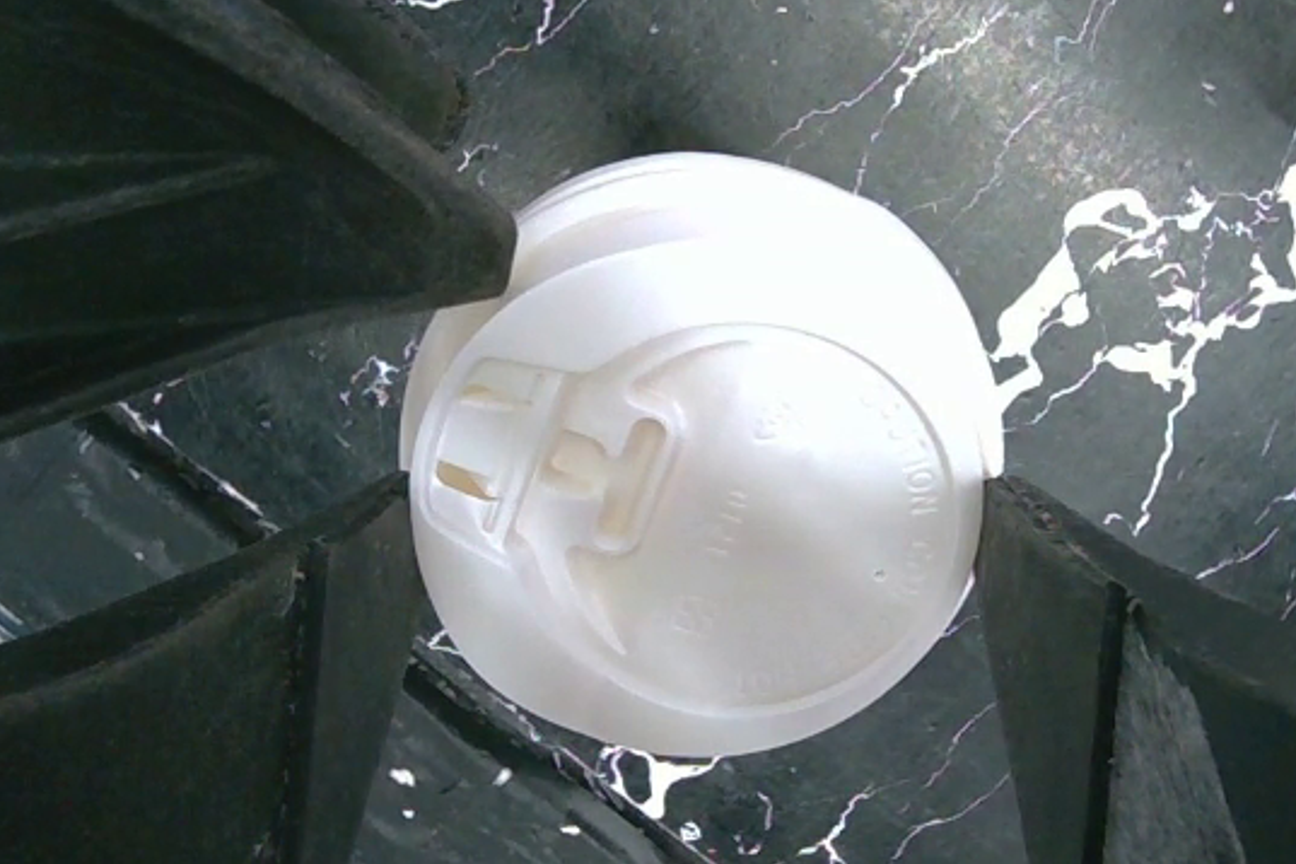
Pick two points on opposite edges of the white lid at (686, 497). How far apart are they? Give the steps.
True size ≈ 8.5 cm
Opposite edges: (624, 749), (769, 166)
Size in the image = √((769 − 624)² + (749 − 166)²) = 601 px
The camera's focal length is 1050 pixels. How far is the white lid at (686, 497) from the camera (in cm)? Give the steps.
Depth = focal length × true size ÷ size in the image = 1050 × 8.5 ÷ 601 = 14.9 cm
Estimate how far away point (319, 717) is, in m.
0.111
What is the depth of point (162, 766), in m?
0.082
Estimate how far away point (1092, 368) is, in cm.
26.3
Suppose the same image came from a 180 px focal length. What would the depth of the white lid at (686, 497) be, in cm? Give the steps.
Depth = focal length × true size ÷ size in the image = 180 × 8.5 ÷ 601 = 2.5 cm
